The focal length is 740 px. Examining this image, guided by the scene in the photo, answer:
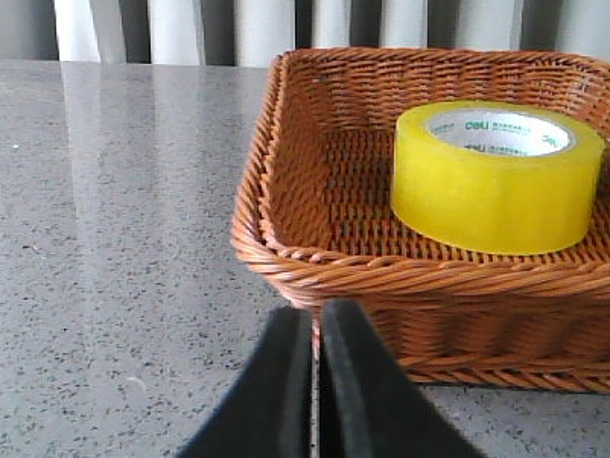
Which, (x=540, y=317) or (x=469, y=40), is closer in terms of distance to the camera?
(x=540, y=317)

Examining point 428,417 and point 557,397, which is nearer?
point 428,417

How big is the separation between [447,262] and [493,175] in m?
0.120

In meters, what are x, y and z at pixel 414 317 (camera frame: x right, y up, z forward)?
(0.039, -0.031, 0.269)

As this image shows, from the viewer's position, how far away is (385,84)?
54.6cm

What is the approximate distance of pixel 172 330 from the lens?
1.107 feet

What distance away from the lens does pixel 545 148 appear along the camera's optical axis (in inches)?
16.50

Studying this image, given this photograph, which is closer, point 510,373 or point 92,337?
point 510,373

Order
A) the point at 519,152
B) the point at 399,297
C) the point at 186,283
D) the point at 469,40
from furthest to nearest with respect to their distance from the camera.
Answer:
1. the point at 469,40
2. the point at 519,152
3. the point at 186,283
4. the point at 399,297

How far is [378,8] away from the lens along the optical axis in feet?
2.488

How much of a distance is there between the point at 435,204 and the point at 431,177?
1.4cm

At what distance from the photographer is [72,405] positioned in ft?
0.969

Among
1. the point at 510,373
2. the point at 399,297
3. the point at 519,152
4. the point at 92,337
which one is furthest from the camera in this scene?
the point at 519,152

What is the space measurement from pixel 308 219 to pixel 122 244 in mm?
108

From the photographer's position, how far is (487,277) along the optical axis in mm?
251

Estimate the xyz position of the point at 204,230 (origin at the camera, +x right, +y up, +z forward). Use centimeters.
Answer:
(-5.7, -0.1, 42.5)

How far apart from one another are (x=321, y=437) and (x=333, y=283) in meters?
0.142

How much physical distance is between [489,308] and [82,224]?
258 millimetres

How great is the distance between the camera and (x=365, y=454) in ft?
0.246

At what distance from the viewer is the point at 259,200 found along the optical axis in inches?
11.95

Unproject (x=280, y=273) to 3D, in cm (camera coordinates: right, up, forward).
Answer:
(-0.8, -1.5, 25.3)

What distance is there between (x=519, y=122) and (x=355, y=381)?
14.67 inches

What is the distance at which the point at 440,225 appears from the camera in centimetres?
38.6
